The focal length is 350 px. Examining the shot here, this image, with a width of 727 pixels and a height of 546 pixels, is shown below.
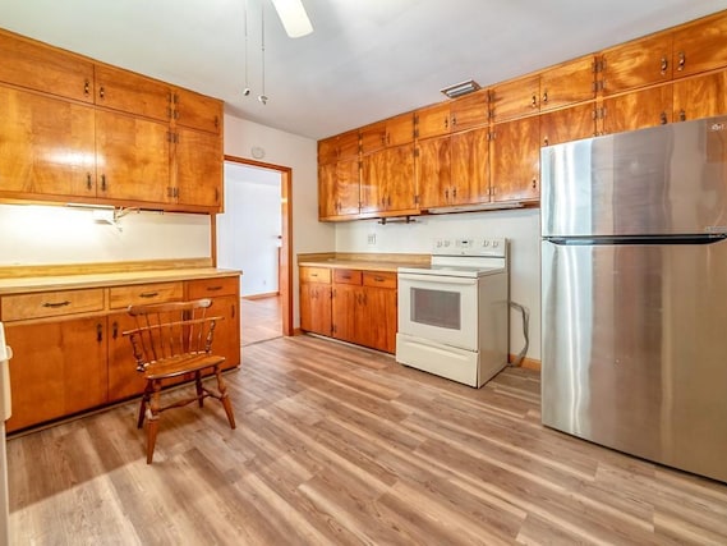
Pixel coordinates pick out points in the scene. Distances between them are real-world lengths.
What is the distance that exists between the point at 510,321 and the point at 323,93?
2.65m

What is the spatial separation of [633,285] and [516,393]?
1.22 meters

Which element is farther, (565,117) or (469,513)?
(565,117)

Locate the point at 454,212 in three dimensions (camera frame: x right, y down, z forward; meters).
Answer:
(0.93, -0.61, 3.57)

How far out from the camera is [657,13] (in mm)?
2001

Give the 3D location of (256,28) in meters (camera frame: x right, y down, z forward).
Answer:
(-0.65, -1.49, 2.19)

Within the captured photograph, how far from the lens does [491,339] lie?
2.93 meters

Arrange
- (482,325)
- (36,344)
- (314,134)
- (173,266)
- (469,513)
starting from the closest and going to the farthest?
(469,513)
(36,344)
(482,325)
(173,266)
(314,134)

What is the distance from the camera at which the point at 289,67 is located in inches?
105

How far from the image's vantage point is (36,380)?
87.0 inches

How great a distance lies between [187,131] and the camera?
10.2ft

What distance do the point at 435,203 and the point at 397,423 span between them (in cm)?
204

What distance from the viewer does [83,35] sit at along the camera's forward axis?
232 centimetres

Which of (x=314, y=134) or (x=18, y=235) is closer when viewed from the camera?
(x=18, y=235)

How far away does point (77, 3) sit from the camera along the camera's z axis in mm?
2026

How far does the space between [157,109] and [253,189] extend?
177 inches

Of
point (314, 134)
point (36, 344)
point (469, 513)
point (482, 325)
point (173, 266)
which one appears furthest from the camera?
point (314, 134)

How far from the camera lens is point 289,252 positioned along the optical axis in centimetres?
430

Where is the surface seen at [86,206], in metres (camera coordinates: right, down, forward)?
(-2.09, -0.50, 2.77)

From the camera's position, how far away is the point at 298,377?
9.97 feet

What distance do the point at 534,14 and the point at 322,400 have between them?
282 cm

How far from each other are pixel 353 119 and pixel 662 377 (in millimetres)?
3408

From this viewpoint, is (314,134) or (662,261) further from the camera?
(314,134)
